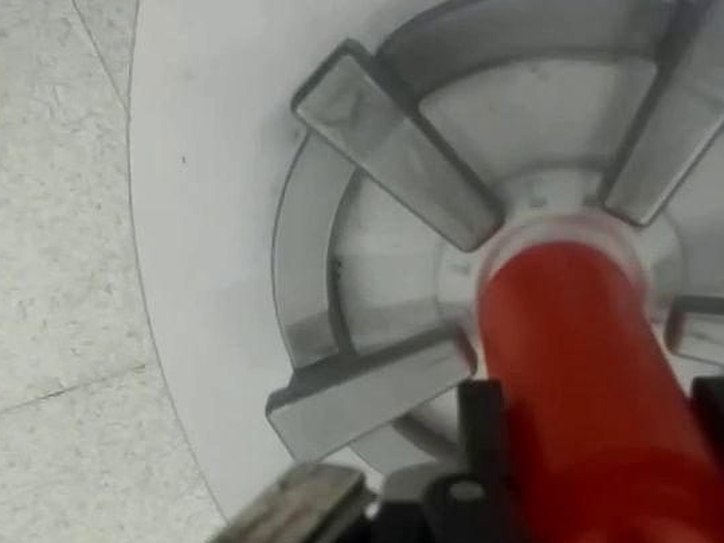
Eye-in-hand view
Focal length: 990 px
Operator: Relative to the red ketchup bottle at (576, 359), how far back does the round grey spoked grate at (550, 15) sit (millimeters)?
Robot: 41 mm
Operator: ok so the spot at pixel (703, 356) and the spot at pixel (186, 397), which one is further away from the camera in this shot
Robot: the spot at pixel (186, 397)
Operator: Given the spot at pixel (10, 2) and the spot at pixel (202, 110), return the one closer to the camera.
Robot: the spot at pixel (202, 110)
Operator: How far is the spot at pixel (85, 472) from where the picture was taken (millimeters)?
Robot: 836 mm
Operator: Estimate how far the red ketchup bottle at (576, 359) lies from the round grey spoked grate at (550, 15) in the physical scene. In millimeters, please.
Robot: 77 mm
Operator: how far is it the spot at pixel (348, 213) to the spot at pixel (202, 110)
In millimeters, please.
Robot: 40 mm
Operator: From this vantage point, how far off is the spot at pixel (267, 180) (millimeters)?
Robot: 233 mm
